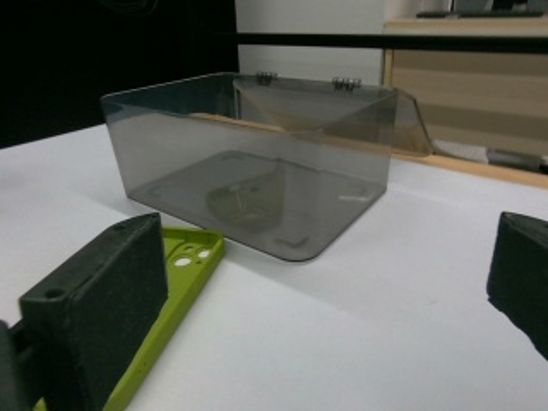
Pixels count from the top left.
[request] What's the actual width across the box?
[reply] 25.5 cm
